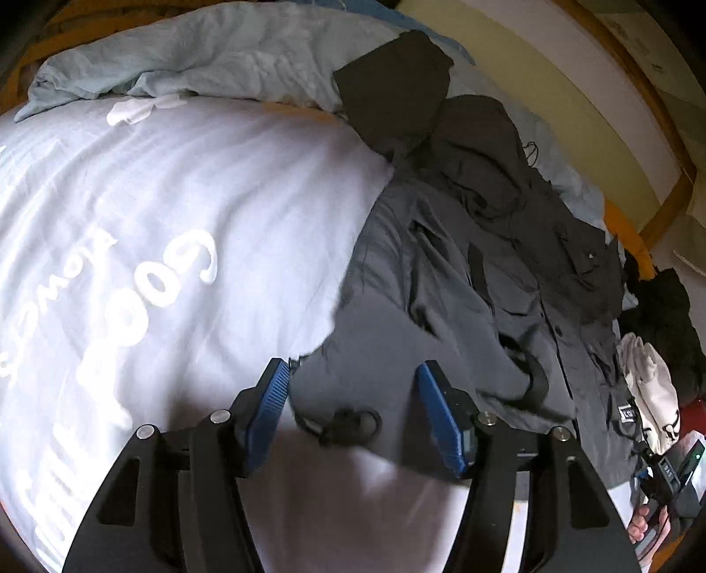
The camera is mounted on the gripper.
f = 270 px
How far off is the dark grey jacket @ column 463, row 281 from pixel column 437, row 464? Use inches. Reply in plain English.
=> Estimated: 4.7 inches.
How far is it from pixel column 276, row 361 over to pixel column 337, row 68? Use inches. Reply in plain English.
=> Just about 19.6 inches.
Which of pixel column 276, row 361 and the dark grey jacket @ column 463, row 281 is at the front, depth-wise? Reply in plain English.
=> It's pixel column 276, row 361.
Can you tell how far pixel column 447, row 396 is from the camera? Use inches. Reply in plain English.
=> That's 3.5 inches.
